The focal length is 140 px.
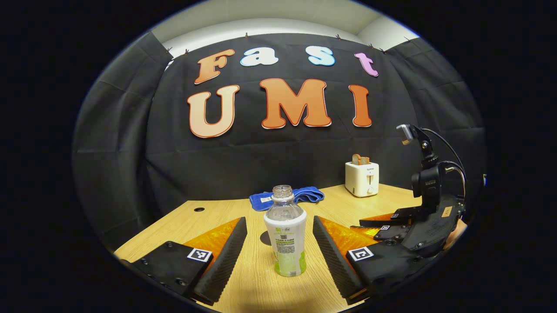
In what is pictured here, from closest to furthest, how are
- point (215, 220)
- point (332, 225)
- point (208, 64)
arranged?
point (332, 225) < point (215, 220) < point (208, 64)

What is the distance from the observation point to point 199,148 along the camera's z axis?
2.006 ft

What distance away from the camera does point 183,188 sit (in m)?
0.634

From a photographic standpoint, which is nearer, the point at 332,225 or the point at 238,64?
the point at 332,225

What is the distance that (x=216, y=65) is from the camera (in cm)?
61.5

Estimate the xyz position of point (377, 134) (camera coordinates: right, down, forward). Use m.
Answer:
(0.654, -0.181, 0.724)

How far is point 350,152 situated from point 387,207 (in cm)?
42.4

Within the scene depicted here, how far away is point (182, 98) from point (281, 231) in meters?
0.877

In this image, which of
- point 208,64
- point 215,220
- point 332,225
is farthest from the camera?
point 208,64

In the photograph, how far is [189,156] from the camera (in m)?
0.610

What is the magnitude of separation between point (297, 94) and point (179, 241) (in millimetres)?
836

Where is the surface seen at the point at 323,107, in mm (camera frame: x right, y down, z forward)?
(237, -300, 648)

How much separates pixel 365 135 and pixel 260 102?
0.647 m

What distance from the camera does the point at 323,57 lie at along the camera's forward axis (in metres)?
0.636

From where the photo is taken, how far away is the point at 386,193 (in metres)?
0.507

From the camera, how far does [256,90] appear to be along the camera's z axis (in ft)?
2.032

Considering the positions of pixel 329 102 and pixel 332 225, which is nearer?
pixel 332 225

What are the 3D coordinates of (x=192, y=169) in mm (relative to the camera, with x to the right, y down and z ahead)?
(-443, 66, 623)

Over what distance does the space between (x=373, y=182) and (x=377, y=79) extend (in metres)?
0.863

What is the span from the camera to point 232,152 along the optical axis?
635 millimetres

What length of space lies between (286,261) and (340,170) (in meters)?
0.675

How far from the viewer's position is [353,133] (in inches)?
27.64

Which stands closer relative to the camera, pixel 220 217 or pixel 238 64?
pixel 220 217
